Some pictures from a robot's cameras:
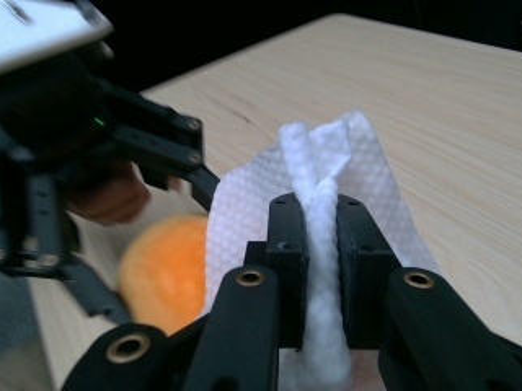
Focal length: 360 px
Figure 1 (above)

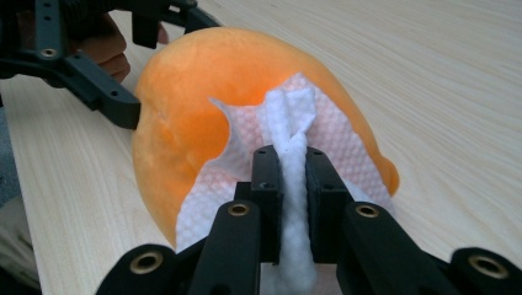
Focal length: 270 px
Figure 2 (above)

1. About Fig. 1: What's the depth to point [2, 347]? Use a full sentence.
The camera sees point [2, 347] at a depth of 1.01 meters.
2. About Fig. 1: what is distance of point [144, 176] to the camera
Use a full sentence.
Point [144, 176] sits 0.22 meters from the camera.
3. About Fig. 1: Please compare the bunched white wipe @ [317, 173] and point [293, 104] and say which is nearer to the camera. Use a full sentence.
Of the two, the bunched white wipe @ [317, 173] and point [293, 104], the one nearest the camera is the bunched white wipe @ [317, 173].
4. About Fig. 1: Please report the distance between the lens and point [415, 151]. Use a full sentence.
Point [415, 151] is at a depth of 0.33 meters.
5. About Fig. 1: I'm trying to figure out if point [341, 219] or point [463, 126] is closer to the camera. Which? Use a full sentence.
Depth-wise, of point [341, 219] and point [463, 126], the nearer is point [341, 219].
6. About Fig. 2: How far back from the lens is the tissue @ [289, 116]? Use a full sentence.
The distance from the camera to the tissue @ [289, 116] comes out to 0.12 meters.
